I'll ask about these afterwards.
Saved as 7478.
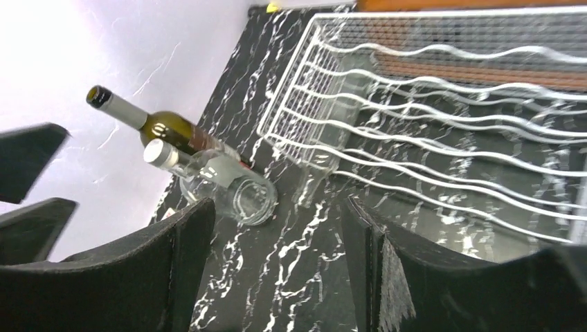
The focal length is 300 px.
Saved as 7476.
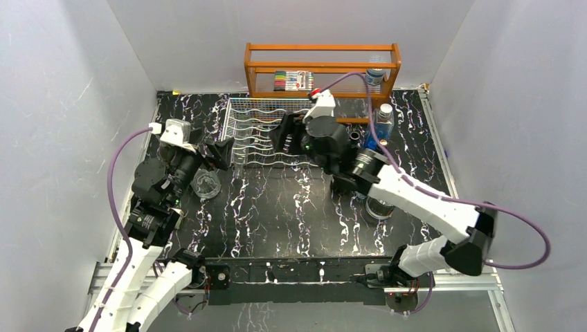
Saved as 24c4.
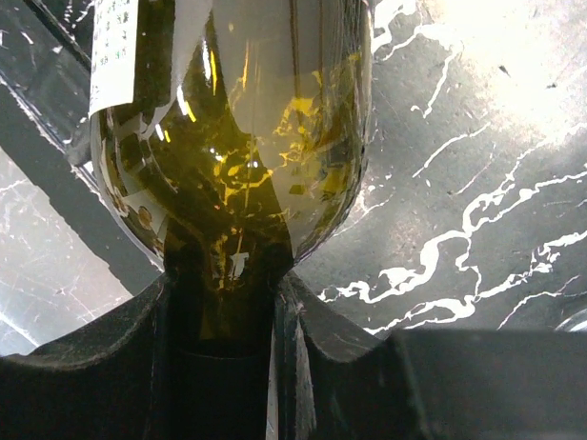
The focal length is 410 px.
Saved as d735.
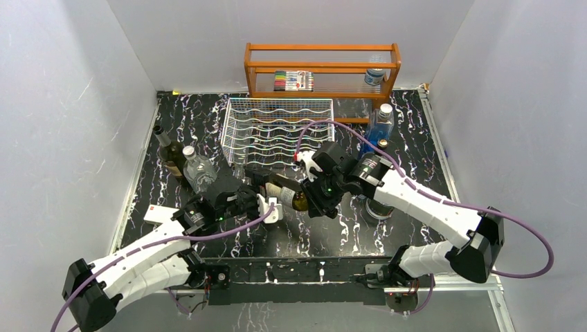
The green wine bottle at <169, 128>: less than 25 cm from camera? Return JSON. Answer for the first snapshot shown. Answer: {"estimate": false}
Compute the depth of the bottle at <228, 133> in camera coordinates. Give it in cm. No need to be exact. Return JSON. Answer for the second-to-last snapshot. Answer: {"estimate_cm": 9}
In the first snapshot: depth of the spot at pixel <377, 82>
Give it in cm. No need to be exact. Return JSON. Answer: {"estimate_cm": 53}
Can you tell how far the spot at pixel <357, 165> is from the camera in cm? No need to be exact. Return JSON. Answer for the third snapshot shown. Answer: {"estimate_cm": 11}
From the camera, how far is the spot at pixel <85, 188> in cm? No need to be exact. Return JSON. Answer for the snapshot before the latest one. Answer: {"estimate_cm": 34}
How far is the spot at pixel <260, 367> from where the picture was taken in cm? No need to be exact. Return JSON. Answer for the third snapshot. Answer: {"estimate_cm": 11}
